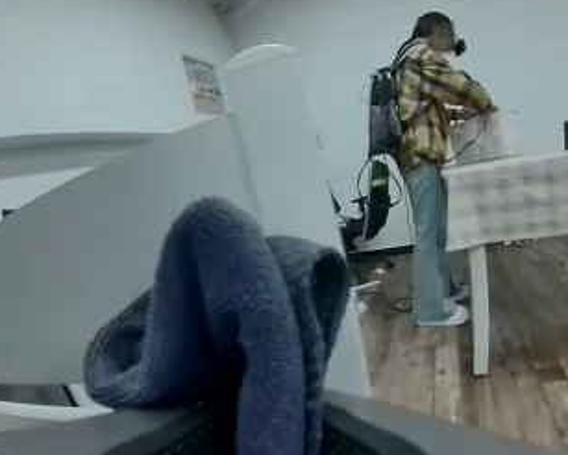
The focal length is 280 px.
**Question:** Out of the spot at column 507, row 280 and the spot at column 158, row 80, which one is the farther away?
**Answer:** The spot at column 158, row 80 is the more distant one.

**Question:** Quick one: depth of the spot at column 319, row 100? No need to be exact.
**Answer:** Around 8 ft.

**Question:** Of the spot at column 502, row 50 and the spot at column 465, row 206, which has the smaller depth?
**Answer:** Going with the spot at column 465, row 206.

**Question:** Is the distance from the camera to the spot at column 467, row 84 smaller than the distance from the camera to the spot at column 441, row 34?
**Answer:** yes

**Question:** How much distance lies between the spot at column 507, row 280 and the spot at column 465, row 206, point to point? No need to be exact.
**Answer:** Roughly 4 ft in a straight line.

